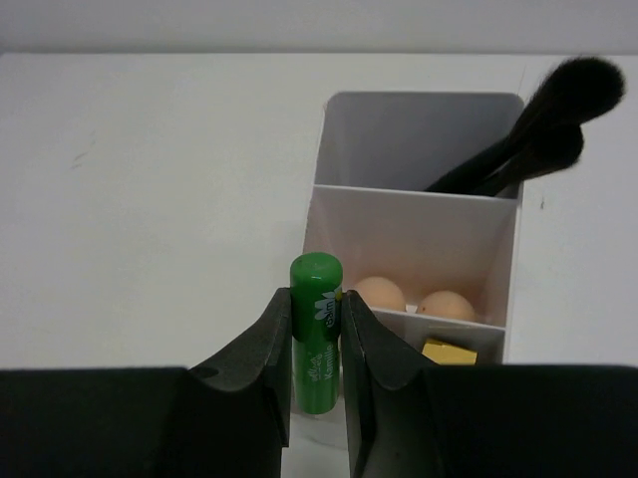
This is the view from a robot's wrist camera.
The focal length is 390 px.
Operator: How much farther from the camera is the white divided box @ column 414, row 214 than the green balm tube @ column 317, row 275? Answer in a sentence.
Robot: Along the optical axis, the white divided box @ column 414, row 214 lies beyond the green balm tube @ column 317, row 275 by 6.7 centimetres.
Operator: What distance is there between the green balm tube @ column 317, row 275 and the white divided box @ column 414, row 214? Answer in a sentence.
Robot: The vector from the green balm tube @ column 317, row 275 to the white divided box @ column 414, row 214 has a length of 8.4 centimetres.
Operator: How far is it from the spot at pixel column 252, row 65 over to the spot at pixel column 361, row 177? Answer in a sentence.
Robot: The estimated distance from the spot at pixel column 361, row 177 to the spot at pixel column 252, row 65 is 34.0 centimetres.
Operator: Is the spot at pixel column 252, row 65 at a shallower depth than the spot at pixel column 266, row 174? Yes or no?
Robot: no
